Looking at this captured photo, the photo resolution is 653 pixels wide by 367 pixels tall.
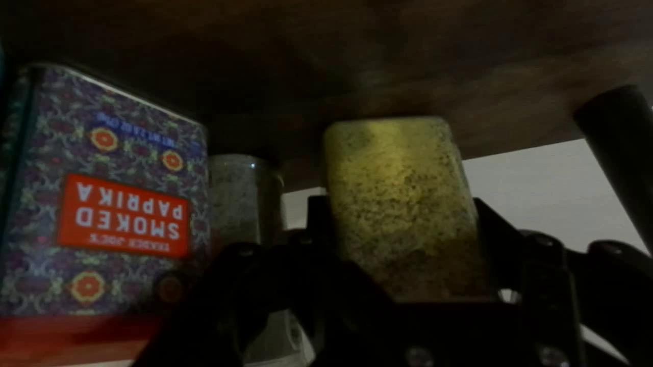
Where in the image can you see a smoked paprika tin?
(123, 214)

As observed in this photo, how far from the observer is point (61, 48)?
11.1 centimetres

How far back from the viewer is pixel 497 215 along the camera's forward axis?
0.471 feet

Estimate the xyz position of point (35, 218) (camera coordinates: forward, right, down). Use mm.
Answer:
(96, -75, 9)

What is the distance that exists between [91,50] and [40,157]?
0.117 feet

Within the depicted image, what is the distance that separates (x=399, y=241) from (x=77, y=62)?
12.3 centimetres

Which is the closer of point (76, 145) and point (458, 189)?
point (76, 145)

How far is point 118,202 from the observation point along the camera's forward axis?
11.5cm

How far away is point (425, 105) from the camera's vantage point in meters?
0.165

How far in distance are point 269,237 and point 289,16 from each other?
0.302 feet

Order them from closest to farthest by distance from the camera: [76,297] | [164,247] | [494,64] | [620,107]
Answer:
1. [76,297]
2. [164,247]
3. [494,64]
4. [620,107]

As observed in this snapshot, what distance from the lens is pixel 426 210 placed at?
5.76 inches

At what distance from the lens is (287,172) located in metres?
0.202

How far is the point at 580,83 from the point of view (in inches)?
6.62

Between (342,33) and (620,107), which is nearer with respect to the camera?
(342,33)

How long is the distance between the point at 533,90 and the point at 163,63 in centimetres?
15.3

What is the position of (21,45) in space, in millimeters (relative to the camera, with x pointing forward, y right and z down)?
(108, -88, -40)

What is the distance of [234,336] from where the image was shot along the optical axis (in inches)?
3.65
